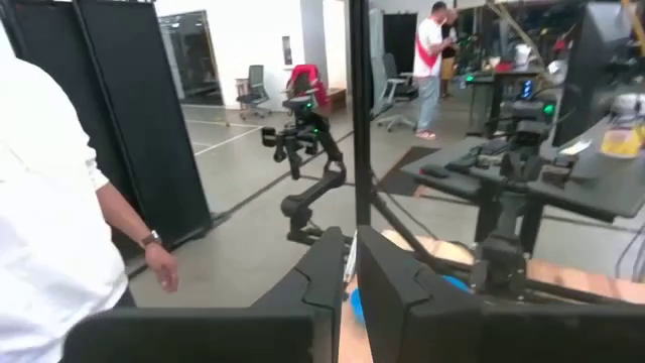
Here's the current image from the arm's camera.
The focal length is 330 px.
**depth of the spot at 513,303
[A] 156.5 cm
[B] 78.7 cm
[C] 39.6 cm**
B

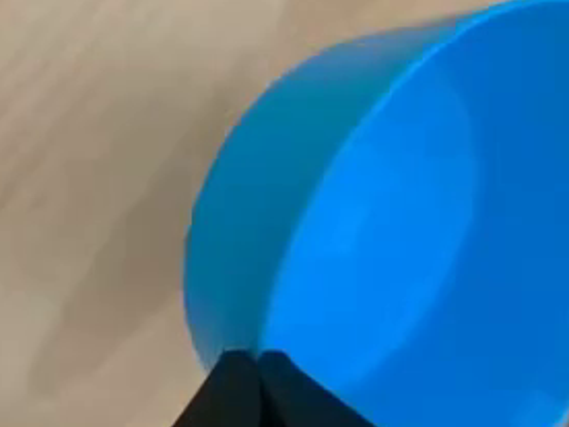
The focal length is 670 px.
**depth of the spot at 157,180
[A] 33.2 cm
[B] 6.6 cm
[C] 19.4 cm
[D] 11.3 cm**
C

